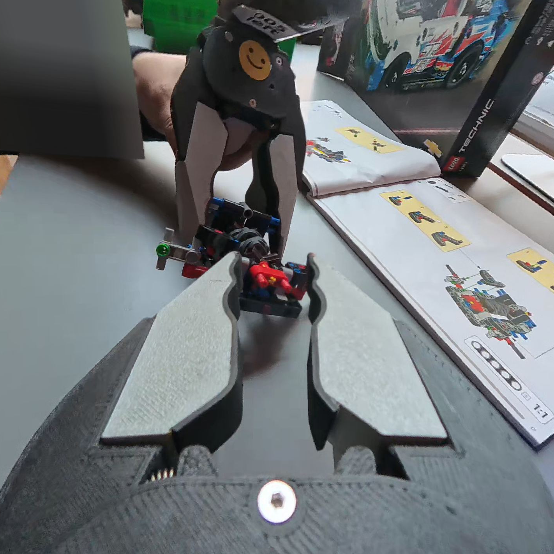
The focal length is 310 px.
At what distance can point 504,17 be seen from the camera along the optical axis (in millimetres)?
319

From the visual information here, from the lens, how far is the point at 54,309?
0.206 metres

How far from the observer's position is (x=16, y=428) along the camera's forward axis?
0.510 feet

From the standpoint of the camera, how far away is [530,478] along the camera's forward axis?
0.184 ft

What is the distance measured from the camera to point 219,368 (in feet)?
0.254

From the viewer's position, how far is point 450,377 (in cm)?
7.6

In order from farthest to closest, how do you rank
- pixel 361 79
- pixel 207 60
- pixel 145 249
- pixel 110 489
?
pixel 361 79, pixel 145 249, pixel 207 60, pixel 110 489

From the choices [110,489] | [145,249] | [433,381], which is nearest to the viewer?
[110,489]

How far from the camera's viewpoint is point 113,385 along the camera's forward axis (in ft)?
0.237

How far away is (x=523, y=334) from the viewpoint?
238 mm

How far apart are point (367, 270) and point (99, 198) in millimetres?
253

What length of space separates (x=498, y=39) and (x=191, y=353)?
0.435 meters

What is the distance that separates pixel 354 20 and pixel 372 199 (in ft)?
1.538

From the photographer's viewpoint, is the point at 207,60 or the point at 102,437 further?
the point at 207,60

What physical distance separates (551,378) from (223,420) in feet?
0.815

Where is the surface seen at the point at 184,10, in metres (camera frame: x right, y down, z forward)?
(-0.165, -0.471, 0.570)

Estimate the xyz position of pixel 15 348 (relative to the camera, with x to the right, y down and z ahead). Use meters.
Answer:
(-0.155, 0.043, 0.184)

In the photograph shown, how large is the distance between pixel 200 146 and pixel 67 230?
13.9 centimetres

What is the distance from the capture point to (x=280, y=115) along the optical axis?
23.9 cm

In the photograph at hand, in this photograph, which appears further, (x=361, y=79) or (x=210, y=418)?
(x=361, y=79)

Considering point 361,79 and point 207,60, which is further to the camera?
point 361,79

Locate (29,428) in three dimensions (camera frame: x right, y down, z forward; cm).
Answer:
(-12.5, 7.7, 15.6)

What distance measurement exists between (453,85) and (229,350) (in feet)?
1.478
